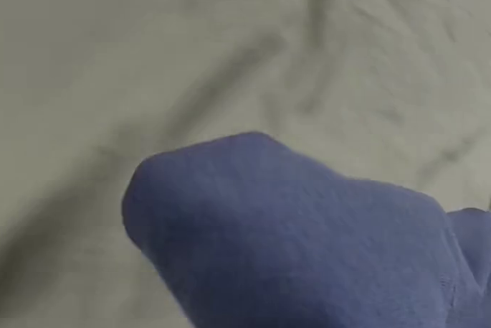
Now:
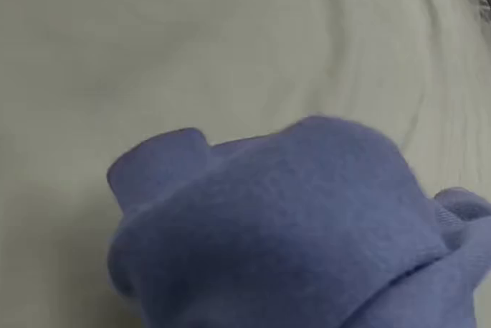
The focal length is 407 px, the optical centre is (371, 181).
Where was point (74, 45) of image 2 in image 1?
[444, 127]
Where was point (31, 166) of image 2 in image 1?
[435, 179]
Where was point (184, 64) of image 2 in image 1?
[481, 142]
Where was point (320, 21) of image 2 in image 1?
out of view
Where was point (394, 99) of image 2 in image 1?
out of view
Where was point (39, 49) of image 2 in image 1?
[433, 128]
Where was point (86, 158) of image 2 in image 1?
[451, 181]
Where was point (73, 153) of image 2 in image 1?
[447, 177]
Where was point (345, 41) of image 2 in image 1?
out of view
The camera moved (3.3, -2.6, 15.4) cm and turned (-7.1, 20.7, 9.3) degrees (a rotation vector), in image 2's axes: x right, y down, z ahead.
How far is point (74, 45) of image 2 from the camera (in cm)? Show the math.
In image 1: (444, 127)
Lens distortion: too large to triangulate
Depth ≈ 9.4 cm
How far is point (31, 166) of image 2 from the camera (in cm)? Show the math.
In image 1: (435, 179)
Lens distortion: too large to triangulate
Depth ≈ 7.8 cm
